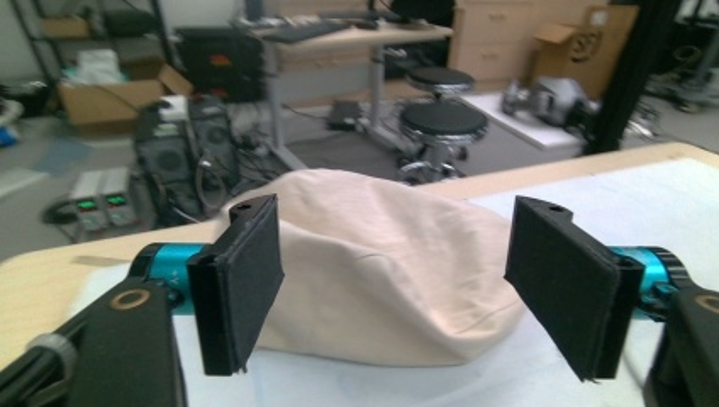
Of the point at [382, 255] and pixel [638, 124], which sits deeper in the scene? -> pixel [638, 124]
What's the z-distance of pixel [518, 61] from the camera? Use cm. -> 302 centimetres
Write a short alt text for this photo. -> Robot gripper facing crumpled fabric on a table
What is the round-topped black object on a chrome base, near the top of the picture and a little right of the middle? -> A stool
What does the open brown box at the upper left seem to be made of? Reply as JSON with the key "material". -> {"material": "cardboard"}
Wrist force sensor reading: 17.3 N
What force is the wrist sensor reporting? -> The wrist sensor is reporting a force of 17.3 N.
